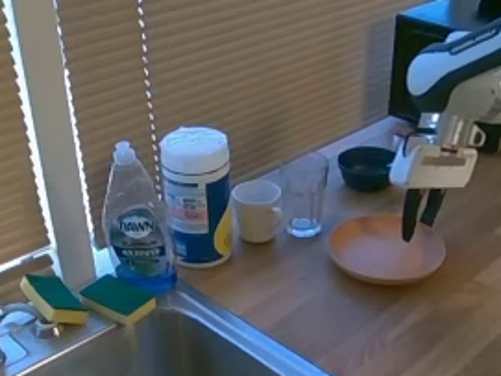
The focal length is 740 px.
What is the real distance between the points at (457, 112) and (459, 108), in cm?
0.9
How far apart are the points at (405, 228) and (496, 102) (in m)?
0.27
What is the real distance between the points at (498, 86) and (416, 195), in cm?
22.6
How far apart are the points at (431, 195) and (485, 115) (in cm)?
21.2
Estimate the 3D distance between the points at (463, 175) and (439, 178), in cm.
7.2
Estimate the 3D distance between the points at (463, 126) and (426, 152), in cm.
7.2
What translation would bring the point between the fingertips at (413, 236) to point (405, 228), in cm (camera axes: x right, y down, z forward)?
-1.9, -1.3, -3.0
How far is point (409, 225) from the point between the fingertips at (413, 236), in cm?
4.4
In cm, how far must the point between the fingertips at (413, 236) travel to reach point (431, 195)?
7.6
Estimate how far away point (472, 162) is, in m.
1.27
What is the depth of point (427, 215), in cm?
127.2
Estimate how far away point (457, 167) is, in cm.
125.1
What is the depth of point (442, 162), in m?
1.22
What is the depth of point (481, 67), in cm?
96.7
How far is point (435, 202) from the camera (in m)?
1.26
